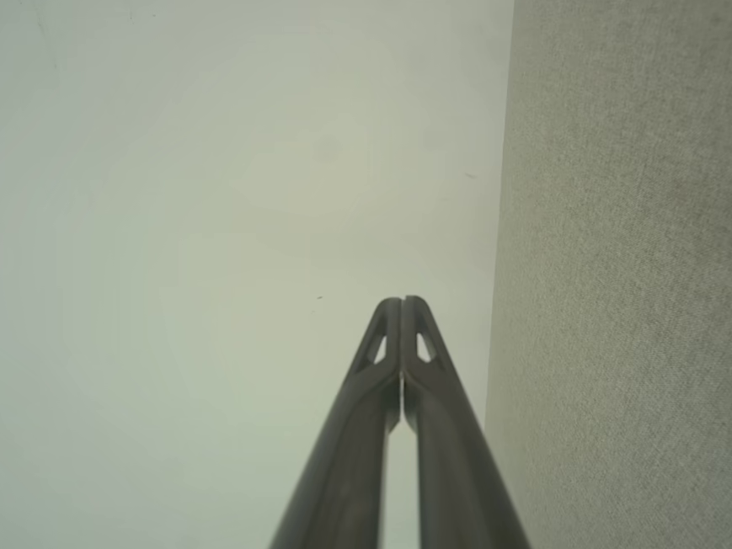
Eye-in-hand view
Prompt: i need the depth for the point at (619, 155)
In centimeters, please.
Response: Roughly 19.3 cm.

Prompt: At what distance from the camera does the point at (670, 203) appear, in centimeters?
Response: Around 15.5 cm.

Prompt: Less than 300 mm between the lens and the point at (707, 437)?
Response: Yep

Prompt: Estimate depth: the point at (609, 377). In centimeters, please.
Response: 20.4 cm or so.

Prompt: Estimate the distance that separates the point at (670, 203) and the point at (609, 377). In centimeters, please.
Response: I get 9.8 cm.

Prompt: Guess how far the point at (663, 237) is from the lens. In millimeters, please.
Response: Approximately 160 mm.

